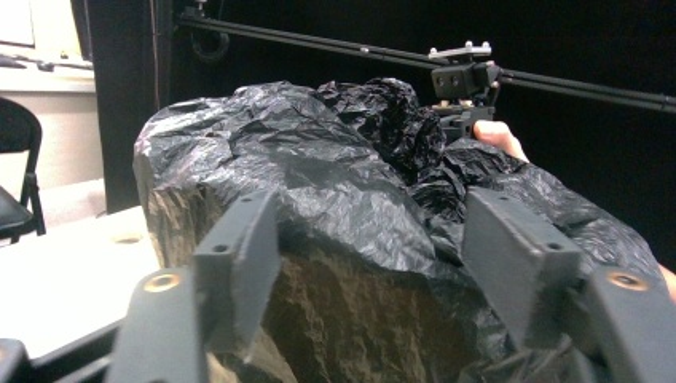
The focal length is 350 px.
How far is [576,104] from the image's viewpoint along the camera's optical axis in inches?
32.65

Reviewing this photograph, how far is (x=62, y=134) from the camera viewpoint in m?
1.548

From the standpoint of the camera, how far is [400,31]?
105.3 cm

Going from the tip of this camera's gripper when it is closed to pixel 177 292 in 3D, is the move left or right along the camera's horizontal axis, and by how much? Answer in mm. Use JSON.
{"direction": "left", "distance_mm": 39}

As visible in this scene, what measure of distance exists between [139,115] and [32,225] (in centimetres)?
63.6

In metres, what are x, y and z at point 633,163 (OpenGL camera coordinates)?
(0.681, 0.065, -0.791)

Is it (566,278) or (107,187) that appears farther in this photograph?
(107,187)

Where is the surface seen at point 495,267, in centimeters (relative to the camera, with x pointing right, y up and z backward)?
(3.9, -1.9, -8.6)

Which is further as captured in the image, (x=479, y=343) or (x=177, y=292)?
(x=479, y=343)

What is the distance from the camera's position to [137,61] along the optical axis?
142.3cm

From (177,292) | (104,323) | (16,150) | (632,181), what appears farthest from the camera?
(16,150)

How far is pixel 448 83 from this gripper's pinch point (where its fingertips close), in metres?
0.284

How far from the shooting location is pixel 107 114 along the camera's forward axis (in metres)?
1.420

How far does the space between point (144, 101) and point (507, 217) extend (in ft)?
5.548

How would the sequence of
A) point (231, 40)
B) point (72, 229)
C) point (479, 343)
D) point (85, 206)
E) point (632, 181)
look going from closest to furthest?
1. point (479, 343)
2. point (72, 229)
3. point (632, 181)
4. point (231, 40)
5. point (85, 206)

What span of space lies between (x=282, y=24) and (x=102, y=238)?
1012 mm

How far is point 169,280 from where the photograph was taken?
0.216ft

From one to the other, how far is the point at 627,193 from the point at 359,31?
2.839 ft

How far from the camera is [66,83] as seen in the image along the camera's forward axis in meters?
1.521

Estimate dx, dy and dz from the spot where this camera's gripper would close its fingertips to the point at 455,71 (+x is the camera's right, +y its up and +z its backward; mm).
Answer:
(106, 127, -227)

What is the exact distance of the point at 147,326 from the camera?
2.17 inches

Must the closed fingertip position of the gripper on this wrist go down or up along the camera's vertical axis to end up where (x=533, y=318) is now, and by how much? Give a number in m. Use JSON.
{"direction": "down", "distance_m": 0.019}

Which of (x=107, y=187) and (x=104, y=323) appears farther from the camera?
(x=107, y=187)

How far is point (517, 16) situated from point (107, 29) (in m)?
1.442

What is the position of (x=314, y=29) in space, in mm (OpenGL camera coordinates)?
(-82, 567, -1205)

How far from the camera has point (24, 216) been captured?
100.6 centimetres

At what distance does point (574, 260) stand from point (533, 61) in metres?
0.997
